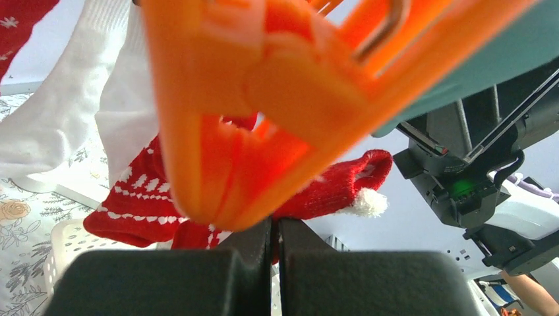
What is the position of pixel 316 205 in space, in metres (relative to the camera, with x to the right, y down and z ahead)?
(0.013, 0.017, 0.106)

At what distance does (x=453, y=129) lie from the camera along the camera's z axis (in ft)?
0.46

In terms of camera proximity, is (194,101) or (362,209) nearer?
(194,101)

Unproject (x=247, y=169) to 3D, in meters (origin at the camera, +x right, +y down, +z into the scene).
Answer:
(-0.009, 0.002, 0.079)

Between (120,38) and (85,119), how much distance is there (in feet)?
0.29

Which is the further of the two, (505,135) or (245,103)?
(505,135)

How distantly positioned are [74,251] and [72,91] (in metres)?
0.22

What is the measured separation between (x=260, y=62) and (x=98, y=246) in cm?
41.5

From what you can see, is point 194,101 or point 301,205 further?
point 301,205

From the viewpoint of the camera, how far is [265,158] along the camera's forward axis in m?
0.08

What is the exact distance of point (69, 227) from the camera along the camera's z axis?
1.020 feet

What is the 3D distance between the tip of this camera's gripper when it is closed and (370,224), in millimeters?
783

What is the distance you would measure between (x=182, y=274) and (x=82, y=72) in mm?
266

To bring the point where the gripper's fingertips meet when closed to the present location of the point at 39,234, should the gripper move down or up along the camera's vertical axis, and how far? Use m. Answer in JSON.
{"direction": "down", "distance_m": 0.075}

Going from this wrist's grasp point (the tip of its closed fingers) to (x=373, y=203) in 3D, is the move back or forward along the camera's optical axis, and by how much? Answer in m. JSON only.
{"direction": "back", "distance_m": 0.043}

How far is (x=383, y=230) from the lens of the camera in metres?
0.86

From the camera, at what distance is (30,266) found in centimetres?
32.9

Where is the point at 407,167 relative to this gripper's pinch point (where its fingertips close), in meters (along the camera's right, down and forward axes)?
(0.130, -0.012, 0.136)

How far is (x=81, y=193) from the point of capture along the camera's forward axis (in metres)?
0.41

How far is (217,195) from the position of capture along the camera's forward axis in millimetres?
81

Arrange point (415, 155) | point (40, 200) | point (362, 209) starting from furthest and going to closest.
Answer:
point (40, 200) → point (415, 155) → point (362, 209)

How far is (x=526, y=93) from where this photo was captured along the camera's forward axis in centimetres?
15.4

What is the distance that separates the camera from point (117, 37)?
216 mm

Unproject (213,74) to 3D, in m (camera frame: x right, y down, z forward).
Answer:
(-0.014, -0.018, 0.059)

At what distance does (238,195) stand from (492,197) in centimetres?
26.6

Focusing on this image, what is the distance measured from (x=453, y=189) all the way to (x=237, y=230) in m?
0.24

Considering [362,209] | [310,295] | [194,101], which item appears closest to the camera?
[310,295]
